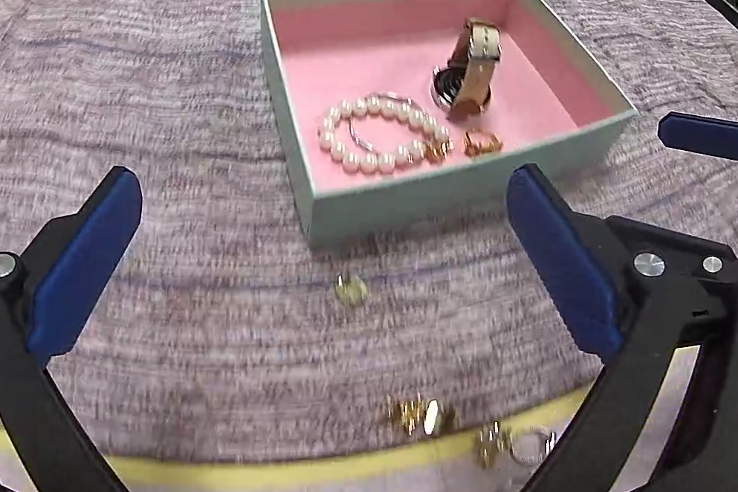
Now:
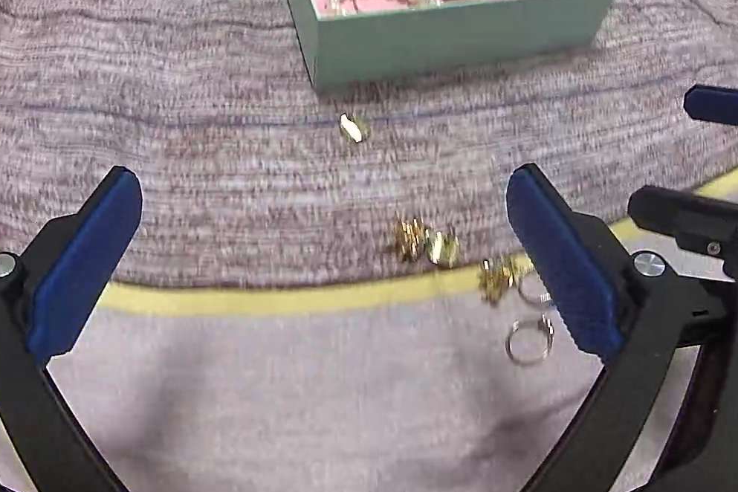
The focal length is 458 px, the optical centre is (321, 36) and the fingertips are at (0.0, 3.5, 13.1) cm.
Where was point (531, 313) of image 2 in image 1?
[521, 470]
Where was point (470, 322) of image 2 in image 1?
[464, 484]
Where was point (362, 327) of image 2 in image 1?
out of view
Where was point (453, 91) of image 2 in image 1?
[456, 238]
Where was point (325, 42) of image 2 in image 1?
[322, 211]
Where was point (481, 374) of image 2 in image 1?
out of view
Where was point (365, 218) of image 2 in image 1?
[361, 392]
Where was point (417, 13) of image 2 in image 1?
[426, 179]
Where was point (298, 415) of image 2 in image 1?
out of view
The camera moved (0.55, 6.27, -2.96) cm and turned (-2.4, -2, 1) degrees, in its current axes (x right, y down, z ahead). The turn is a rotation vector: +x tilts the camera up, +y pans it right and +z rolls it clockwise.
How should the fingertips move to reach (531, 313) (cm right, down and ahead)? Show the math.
Match in image 1: (521, 470)
Lens distortion: too large to triangulate
Depth ≈ 14.2 cm
Right of the camera ≈ 8.2 cm
Down from the camera ≈ 10.9 cm
Offset = (right, down, depth) - fingertips = (8.2, 10.9, 14.2) - (0.0, 3.5, 13.1) = (8.2, 7.4, 1.1) cm
Between the fingers? no
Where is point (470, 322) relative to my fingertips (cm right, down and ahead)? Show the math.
Match in image 1: (464, 484)
Lens distortion: too large to triangulate
Depth ≈ 14.2 cm
Right of the camera ≈ 5.6 cm
Down from the camera ≈ 10.8 cm
Offset = (right, down, depth) - fingertips = (5.6, 10.8, 14.2) - (0.0, 3.5, 13.1) = (5.6, 7.3, 1.1) cm
Between the fingers? no
